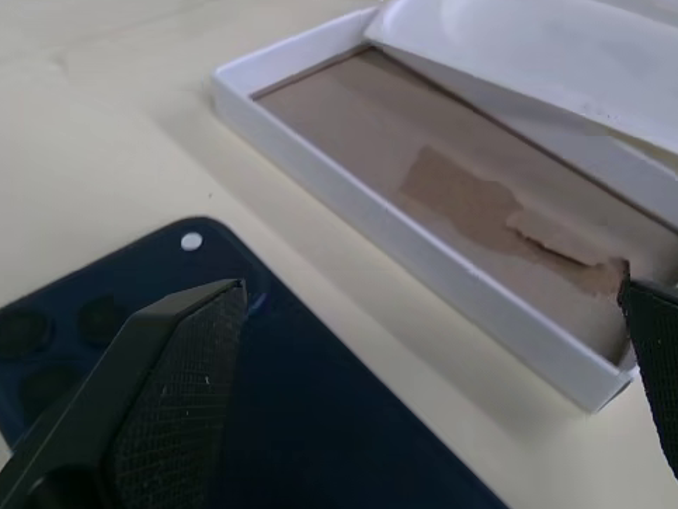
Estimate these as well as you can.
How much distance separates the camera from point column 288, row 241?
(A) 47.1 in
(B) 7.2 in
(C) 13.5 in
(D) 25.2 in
(B) 7.2 in

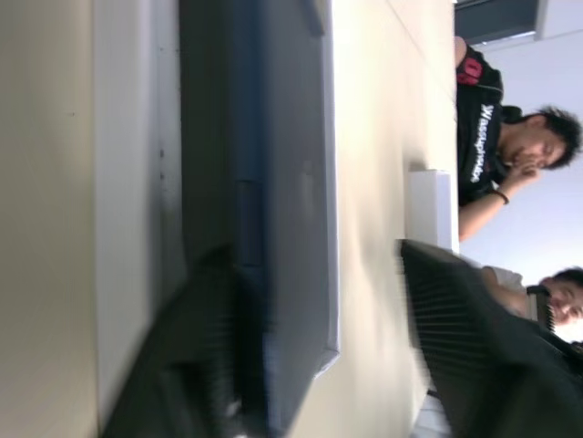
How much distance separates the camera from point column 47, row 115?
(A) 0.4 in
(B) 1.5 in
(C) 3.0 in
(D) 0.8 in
(C) 3.0 in

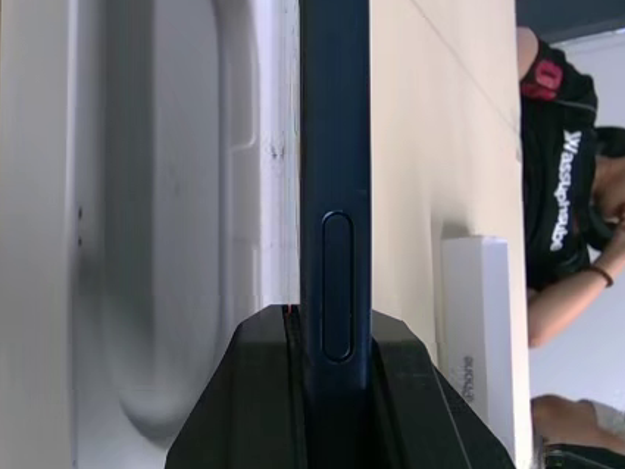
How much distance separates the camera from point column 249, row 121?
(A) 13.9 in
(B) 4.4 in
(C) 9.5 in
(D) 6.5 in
(D) 6.5 in

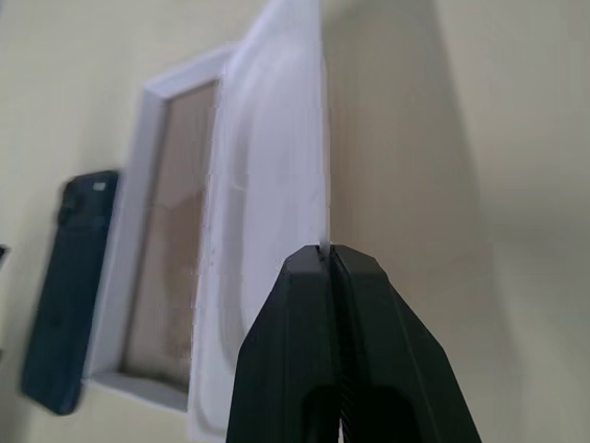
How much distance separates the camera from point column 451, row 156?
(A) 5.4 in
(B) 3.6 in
(A) 5.4 in

